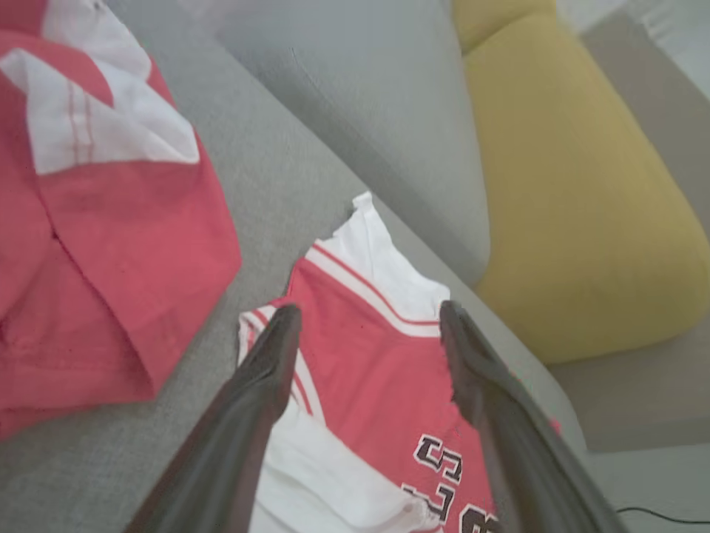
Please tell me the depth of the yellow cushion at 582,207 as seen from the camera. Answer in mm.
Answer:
692 millimetres
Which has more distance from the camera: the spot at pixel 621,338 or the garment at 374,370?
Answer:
The spot at pixel 621,338
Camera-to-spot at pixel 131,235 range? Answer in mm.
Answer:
142 millimetres
